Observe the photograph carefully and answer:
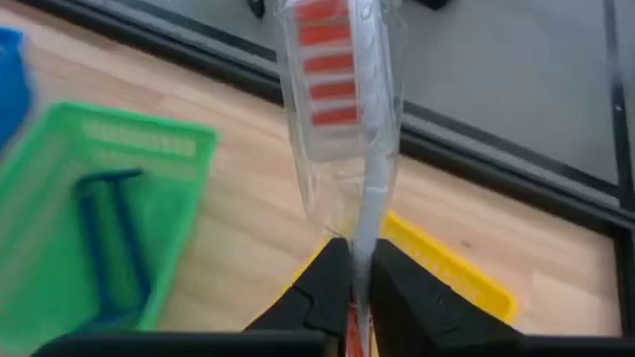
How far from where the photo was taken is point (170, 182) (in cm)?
30.0

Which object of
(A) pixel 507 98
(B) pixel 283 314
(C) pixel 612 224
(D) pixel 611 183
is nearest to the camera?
(B) pixel 283 314

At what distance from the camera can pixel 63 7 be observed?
394mm

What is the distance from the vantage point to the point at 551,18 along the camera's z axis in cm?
228.0

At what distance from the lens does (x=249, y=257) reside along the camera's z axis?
27.7 cm

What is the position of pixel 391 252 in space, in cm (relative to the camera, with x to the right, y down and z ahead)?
(1.8, 1.8, 9.3)

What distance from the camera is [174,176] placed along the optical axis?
29.8 cm

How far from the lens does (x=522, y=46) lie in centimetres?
206.8

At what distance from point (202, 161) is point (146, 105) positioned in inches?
4.25

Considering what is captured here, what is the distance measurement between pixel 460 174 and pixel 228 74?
23.2 cm

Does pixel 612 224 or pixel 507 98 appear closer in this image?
pixel 612 224

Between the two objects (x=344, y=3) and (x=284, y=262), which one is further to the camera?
(x=284, y=262)

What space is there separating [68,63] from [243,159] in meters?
0.19

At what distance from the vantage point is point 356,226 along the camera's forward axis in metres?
0.12

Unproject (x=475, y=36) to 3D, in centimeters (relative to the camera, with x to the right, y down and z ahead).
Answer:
(82.8, -74.3, 204.9)

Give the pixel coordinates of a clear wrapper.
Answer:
[333,76]

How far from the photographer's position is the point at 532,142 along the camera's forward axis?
164.3 cm

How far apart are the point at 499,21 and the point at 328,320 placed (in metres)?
2.52
